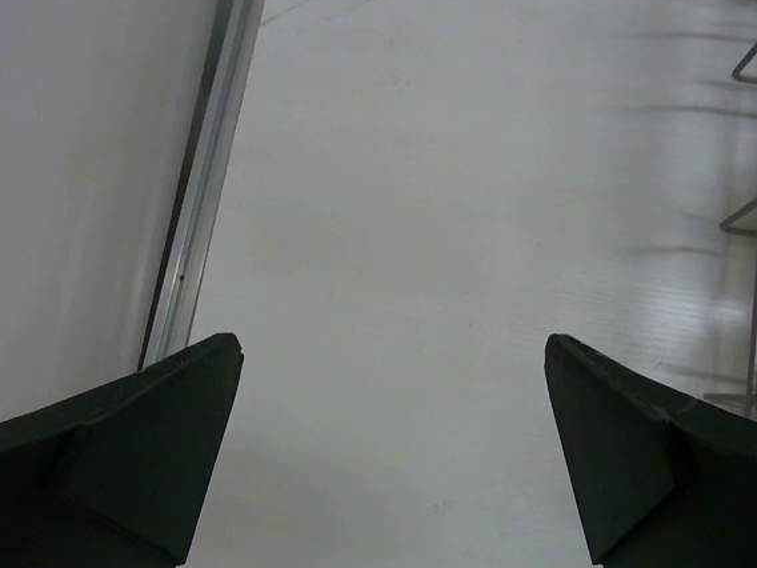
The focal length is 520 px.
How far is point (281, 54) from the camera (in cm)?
42.8
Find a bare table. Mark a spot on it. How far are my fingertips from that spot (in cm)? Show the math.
Where the fingertips would meet: at (397, 345), depth ≈ 14.9 cm
Bare table: at (429, 227), depth ≈ 38.5 cm
Ahead = object depth - fingertip depth = 38.5 - 14.9 = 23.6 cm
Right of the fingertips ≈ 1.4 cm
Down from the fingertips ≈ -6.1 cm
Straight-line distance = sqrt(ahead^2 + right^2 + down^2) = sqrt(23.6^2 + 1.4^2 + (-6.1)^2) = 24.4 cm
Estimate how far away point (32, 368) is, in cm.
35.6
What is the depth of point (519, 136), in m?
0.392
